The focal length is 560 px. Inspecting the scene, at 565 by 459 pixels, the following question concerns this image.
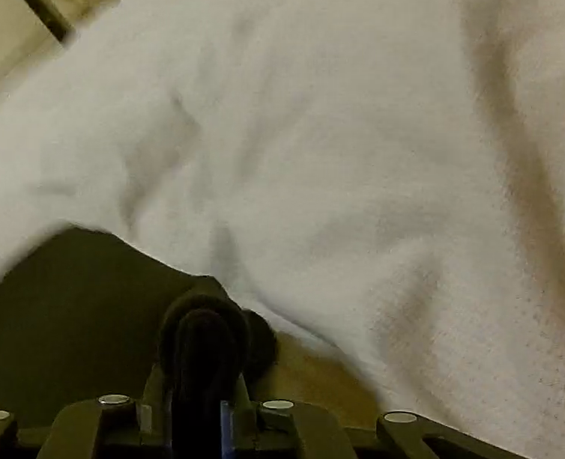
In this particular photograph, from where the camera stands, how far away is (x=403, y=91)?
18.3 centimetres

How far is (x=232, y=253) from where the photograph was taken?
23.1 cm

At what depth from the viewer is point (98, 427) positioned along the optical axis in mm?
81

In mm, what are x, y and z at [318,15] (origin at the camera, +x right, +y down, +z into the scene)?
(19, -103, 253)

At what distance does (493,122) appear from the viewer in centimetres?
15.0

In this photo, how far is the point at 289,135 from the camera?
23.3 centimetres

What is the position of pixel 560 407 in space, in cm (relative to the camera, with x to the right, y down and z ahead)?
(6.5, 4.0, 11.2)

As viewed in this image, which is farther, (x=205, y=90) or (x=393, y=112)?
(x=205, y=90)

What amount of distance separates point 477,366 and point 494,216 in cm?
4.0

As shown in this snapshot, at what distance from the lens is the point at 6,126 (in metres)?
0.637

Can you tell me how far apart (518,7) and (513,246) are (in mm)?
85

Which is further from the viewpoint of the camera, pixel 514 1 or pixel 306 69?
pixel 306 69

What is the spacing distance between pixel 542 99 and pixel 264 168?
4.98 inches

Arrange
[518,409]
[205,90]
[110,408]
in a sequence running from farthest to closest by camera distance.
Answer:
[205,90], [518,409], [110,408]

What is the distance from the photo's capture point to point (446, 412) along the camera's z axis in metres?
0.129

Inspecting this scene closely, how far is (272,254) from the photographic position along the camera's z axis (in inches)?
8.19

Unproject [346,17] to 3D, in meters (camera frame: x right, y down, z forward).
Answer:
(0.030, -0.092, 0.230)

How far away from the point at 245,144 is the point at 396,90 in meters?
0.095

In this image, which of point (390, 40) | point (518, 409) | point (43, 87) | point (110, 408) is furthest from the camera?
point (43, 87)

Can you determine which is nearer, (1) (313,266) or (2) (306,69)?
(1) (313,266)

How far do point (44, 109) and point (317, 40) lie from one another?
0.446 meters

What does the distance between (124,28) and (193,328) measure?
0.638 metres

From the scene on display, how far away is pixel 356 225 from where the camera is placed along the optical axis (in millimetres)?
182
